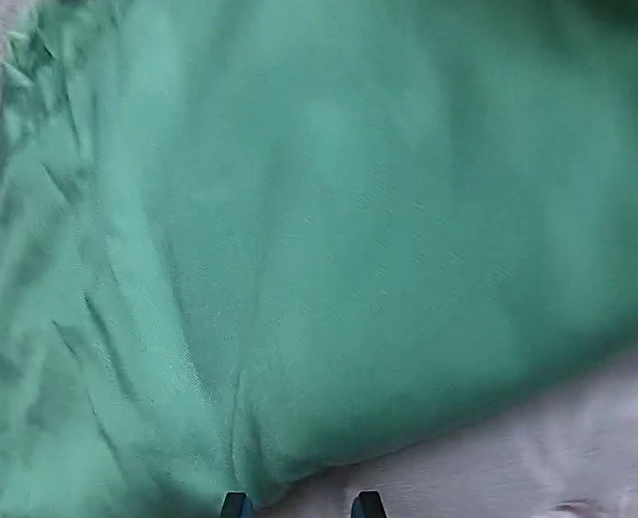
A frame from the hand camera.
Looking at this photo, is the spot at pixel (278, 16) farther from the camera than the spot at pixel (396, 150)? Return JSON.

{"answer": true}

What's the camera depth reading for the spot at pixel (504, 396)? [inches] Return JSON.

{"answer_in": 4.7}

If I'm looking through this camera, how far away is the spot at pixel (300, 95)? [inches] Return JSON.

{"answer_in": 6.6}

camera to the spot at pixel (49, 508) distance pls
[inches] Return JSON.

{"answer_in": 9.2}

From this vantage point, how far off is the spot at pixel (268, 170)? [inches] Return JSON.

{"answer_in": 6.7}

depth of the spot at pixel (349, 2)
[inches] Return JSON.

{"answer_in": 6.3}

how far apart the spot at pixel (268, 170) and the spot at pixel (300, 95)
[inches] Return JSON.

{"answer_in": 1.2}

